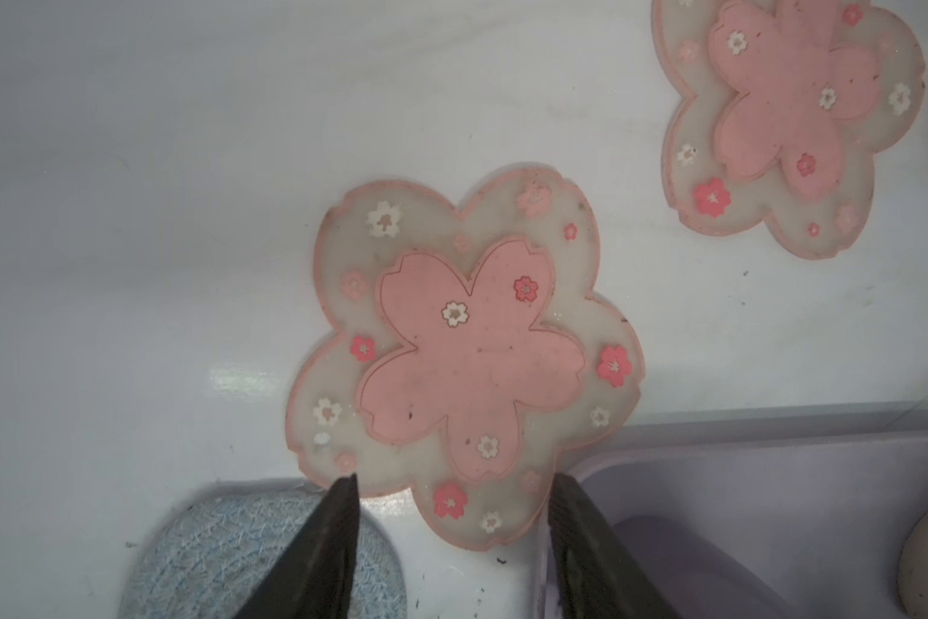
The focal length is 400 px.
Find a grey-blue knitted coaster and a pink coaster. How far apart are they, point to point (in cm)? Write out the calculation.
Grey-blue knitted coaster: pixel (212, 555), depth ≈ 15.7 cm
Pink coaster: pixel (476, 367), depth ≈ 17.2 cm
Offset across the image ≈ 12.2 cm
Depth offset = 17.2 - 15.7 = 1.5 cm
Distance = √(offset across the image² + depth offset²) = √(12.2² + 1.5²) = 12.3 cm
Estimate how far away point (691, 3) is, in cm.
17.7
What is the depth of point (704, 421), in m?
0.196
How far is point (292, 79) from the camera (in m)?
0.149
